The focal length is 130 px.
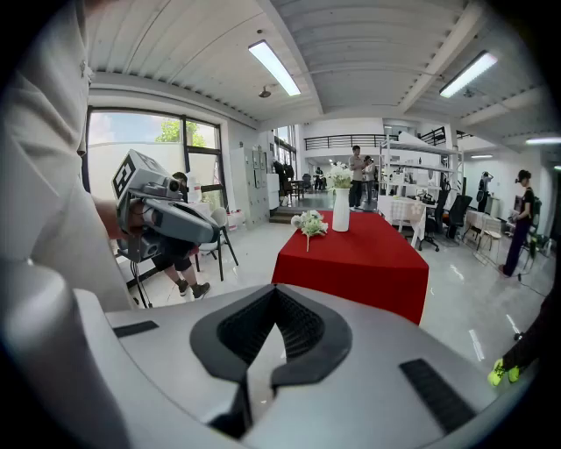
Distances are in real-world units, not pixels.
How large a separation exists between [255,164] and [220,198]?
1.121 m

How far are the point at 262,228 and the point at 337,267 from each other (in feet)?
8.953

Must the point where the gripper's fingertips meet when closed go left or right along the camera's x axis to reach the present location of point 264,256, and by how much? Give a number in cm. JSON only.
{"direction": "left", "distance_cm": 22.3}

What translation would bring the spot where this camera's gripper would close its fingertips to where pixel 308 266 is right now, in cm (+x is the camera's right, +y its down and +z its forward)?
(12.4, 12.0, 38.4)

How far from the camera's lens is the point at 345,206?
2.263 feet

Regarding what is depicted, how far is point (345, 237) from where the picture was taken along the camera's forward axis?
0.645m

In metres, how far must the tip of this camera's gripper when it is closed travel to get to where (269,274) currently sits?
1.699

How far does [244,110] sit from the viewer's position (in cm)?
254.9

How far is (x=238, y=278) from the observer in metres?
1.605

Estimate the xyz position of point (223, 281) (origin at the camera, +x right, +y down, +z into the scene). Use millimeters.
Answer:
(-711, 776, 1540)

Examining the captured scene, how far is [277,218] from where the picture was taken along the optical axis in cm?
347.8

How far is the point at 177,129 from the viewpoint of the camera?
71.10 inches

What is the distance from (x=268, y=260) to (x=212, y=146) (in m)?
2.644

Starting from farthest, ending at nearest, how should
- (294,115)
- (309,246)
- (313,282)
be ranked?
(294,115) → (309,246) → (313,282)

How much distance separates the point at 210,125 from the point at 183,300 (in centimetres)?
323.0

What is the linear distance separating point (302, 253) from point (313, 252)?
0.047 m

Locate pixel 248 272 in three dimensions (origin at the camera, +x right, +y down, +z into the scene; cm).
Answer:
(-41.3, 69.6, 172.3)

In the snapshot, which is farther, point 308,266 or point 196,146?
point 196,146

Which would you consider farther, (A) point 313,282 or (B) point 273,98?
(B) point 273,98

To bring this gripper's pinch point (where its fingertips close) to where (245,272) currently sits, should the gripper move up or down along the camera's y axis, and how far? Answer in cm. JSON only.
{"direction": "down", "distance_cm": 64.2}

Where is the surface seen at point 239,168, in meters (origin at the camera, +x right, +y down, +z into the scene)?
(-0.893, -1.203, 2.862)

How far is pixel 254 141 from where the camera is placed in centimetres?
325.3

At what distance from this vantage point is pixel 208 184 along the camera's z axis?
2583mm

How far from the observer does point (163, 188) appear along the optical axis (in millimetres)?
165

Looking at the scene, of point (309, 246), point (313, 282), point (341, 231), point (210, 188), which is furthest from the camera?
point (210, 188)

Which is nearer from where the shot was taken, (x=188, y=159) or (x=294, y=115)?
(x=188, y=159)

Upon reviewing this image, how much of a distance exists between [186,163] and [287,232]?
2.449 metres
